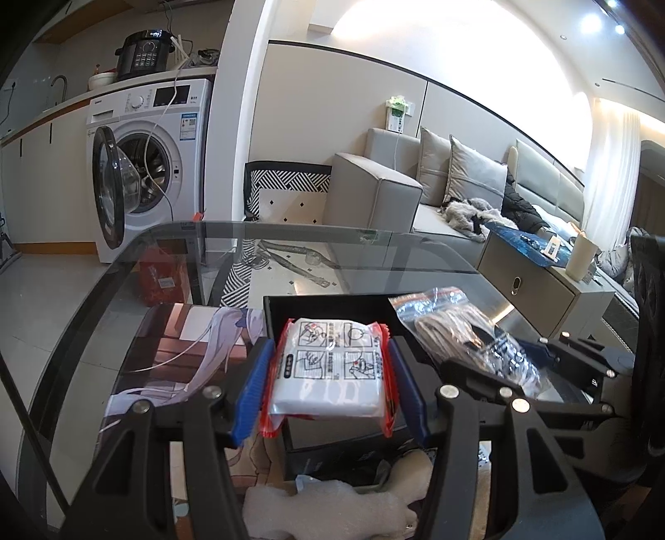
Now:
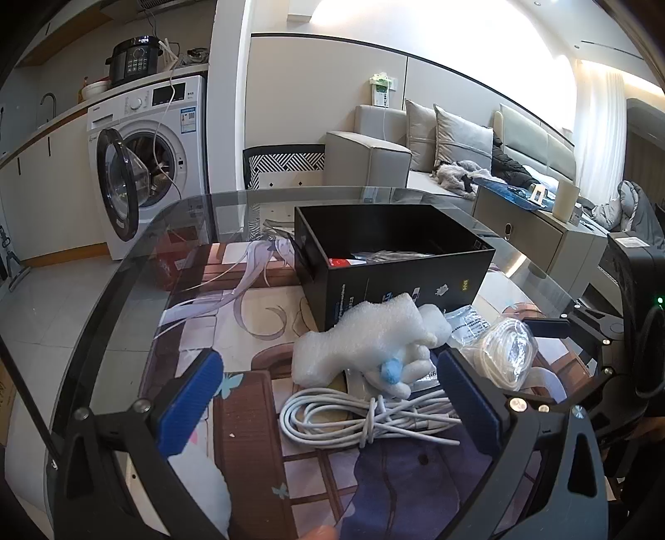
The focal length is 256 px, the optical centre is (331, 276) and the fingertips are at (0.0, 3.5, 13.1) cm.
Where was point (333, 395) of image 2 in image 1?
out of view
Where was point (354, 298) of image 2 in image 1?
[323, 463]
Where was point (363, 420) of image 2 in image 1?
out of view
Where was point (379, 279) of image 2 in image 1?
[355, 448]
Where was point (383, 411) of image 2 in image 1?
out of view
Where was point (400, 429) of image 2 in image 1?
out of view
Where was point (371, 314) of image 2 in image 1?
[339, 501]
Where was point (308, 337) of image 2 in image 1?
[263, 492]
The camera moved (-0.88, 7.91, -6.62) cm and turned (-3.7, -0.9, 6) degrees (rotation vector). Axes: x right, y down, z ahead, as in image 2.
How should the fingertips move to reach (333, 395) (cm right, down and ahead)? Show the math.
Same point in image 1: out of view, so can't triangulate
Depth by eye ≈ 15.6 cm
Right of the camera ≈ 0.2 cm
Down from the camera ≈ 7.9 cm
From the fingertips = (right, down, depth) - fingertips = (0.2, 7.9, 15.6) - (0.0, 3.5, 13.1) = (0.2, 4.4, 2.5) cm
Would closing now pinch that exact spot? no
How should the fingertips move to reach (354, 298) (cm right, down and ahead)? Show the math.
Same point in image 1: (323, 463)
Lens distortion: too large to triangulate
Depth by eye ≈ 19.1 cm
Right of the camera = (x - centre x) × depth / focal length = (354 - 331) × 19.1 / 256 = 1.7 cm
Down from the camera = (y - centre y) × depth / focal length = (298 - 276) × 19.1 / 256 = 1.6 cm
From the fingertips = (right, down, depth) - fingertips = (1.7, 1.6, 19.1) - (0.0, 3.5, 13.1) = (1.7, -1.9, 6.0) cm
Would closing now pinch that exact spot? no
